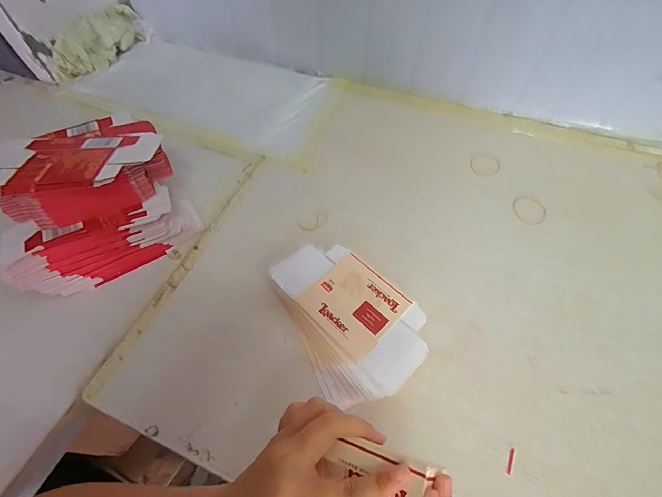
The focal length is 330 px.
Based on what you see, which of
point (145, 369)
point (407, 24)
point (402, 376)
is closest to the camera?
point (402, 376)

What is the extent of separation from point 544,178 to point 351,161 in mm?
310

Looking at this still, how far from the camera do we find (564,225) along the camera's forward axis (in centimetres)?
48.0

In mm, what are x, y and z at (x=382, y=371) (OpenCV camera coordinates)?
(54, 129, 346)

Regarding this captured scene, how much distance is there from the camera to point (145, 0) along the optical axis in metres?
0.746

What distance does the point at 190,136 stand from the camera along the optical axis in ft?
1.971

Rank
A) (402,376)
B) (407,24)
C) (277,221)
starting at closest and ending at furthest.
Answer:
(402,376)
(277,221)
(407,24)

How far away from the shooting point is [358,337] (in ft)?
1.202

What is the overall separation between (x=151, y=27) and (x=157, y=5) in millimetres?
51

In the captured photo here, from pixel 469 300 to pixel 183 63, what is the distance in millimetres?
789

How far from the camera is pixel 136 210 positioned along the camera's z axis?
0.434m

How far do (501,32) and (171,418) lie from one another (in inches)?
28.71

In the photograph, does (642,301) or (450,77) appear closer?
(642,301)

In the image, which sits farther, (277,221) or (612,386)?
(277,221)

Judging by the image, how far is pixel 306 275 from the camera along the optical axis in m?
0.411

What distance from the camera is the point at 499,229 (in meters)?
0.483

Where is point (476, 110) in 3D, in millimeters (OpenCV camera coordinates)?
(278, -263, 630)

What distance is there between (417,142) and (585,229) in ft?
0.943

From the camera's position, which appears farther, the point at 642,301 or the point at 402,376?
the point at 642,301

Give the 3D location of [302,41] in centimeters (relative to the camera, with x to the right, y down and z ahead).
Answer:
(-6.2, -44.8, 71.4)

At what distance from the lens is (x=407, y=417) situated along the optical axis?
346 mm

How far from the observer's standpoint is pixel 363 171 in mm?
551

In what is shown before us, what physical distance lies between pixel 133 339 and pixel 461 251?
1.446 ft
